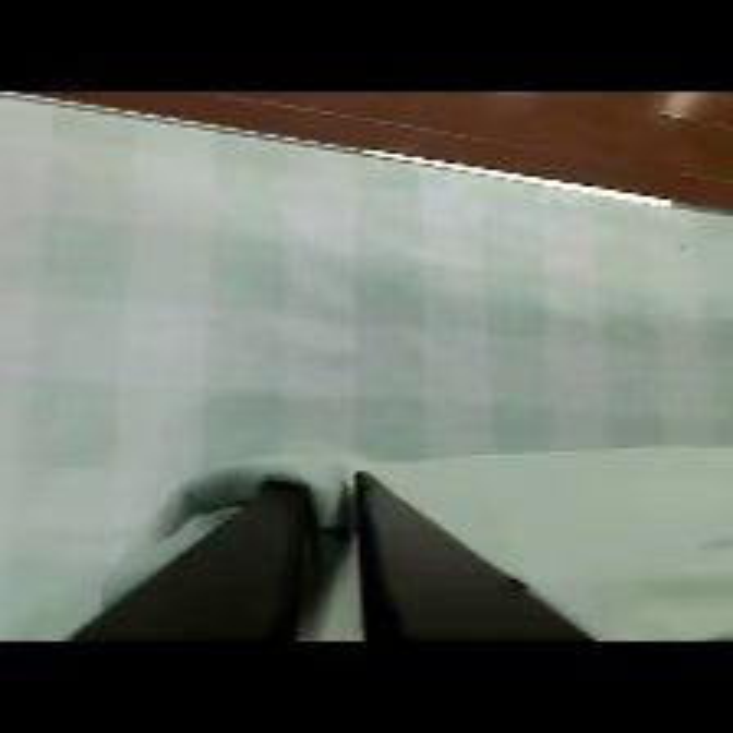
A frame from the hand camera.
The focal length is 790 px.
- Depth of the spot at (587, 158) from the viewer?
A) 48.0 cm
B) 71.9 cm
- A
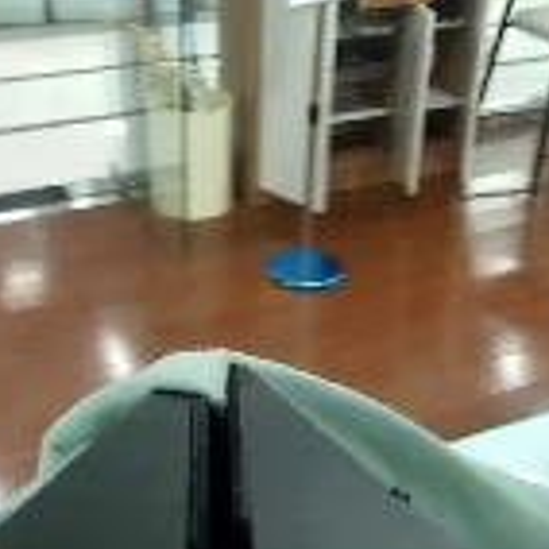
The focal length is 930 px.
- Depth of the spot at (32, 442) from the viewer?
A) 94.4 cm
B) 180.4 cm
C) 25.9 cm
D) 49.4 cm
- B
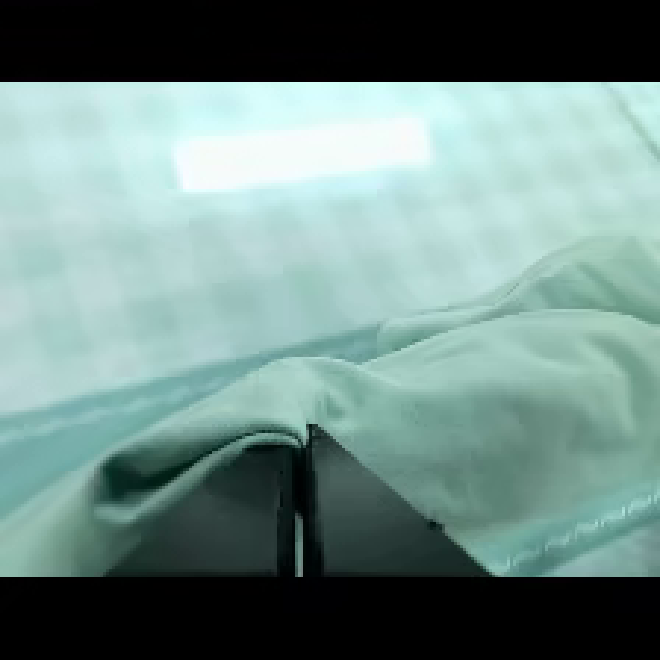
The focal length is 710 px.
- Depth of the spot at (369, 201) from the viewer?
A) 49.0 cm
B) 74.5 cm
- B
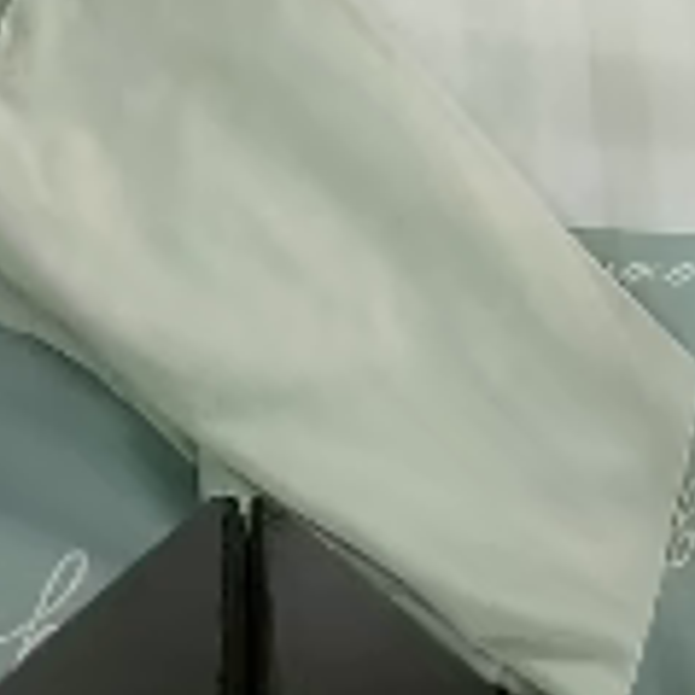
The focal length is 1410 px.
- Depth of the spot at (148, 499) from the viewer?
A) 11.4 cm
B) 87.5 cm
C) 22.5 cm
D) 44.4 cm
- D
